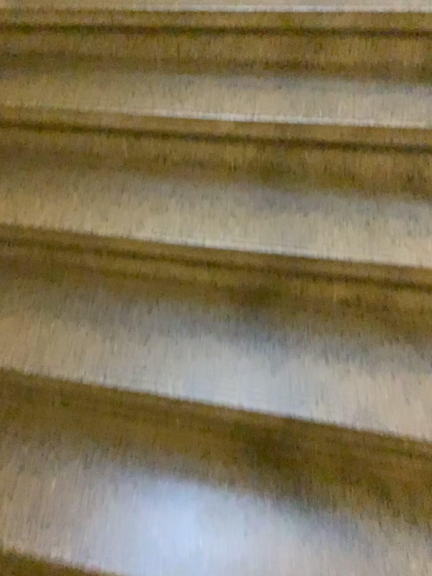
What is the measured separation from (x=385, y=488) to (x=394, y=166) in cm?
73

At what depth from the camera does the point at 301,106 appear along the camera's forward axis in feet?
5.04

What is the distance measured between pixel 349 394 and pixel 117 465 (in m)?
0.51

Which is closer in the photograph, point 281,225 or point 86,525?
point 86,525

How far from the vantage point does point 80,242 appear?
150 cm

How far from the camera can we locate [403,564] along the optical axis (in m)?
1.09

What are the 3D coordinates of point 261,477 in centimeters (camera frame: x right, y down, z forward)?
(9, 39, 125)

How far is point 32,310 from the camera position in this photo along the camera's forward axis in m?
1.46

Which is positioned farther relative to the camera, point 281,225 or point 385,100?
point 385,100

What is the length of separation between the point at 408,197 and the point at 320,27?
501mm

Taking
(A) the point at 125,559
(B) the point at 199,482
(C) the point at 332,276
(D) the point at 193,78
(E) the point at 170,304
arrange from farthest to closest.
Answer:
(D) the point at 193,78 > (E) the point at 170,304 > (C) the point at 332,276 > (B) the point at 199,482 > (A) the point at 125,559

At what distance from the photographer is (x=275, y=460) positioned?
128 cm

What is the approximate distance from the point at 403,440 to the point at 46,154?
1210mm

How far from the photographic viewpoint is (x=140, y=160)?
1.63 m

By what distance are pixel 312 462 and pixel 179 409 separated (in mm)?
300

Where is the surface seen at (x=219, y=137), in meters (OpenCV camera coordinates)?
(0.01, -0.38, 1.55)

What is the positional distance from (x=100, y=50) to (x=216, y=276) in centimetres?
86

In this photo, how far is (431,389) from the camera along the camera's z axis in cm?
118

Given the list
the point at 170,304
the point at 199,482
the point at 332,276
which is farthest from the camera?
the point at 170,304

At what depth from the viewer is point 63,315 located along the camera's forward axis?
144 cm

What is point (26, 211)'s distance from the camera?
60.7 inches

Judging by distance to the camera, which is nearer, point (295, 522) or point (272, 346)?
point (295, 522)

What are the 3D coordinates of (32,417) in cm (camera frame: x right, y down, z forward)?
(-43, 30, 142)
